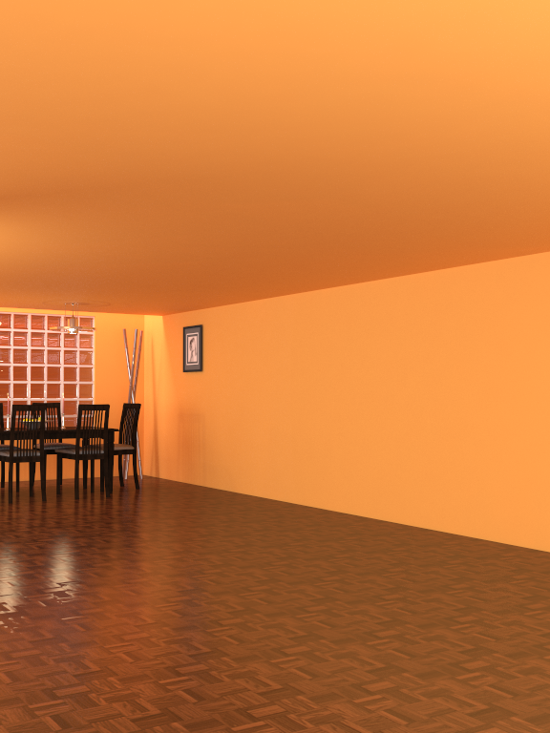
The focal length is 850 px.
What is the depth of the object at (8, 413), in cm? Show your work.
Edges: (8, 396), (5, 426)
Actual size ≈ 25.6 cm
Size in pixels = √((8 - 5)² + (426 - 396)²) = 30 px
Depth = focal length · actual size / size in pixels = 850 · 25.6 / 30 = 725.3 cm
